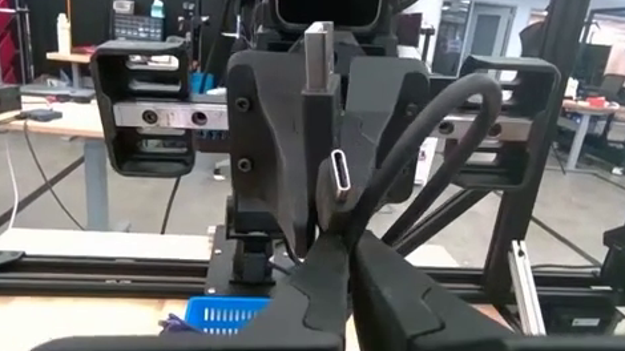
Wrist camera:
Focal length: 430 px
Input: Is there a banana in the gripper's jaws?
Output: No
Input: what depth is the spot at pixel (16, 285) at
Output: 54.4 cm
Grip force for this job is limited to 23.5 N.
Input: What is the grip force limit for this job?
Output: The grip force limit is 23.5 N.
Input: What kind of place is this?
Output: A workshop or lab
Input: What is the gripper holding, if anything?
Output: A black cable with metal connectors
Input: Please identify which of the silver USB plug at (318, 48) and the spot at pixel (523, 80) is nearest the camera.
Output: the silver USB plug at (318, 48)
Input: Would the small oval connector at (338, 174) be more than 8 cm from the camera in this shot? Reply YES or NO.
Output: YES
